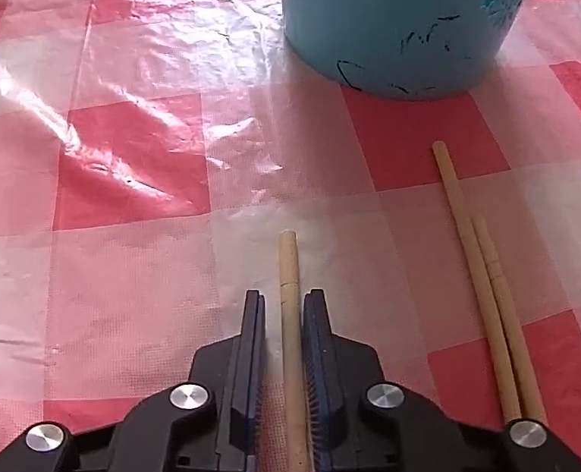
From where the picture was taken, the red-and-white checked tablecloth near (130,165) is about 157 millimeters away.
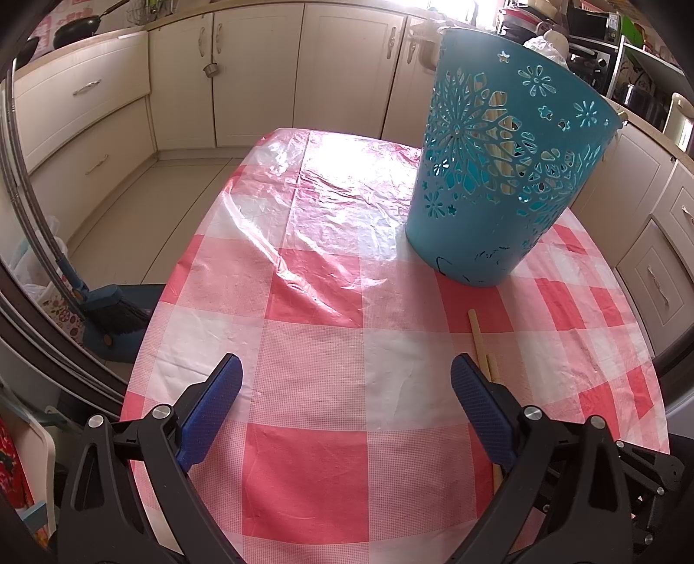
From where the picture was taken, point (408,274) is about 181 millimeters away.
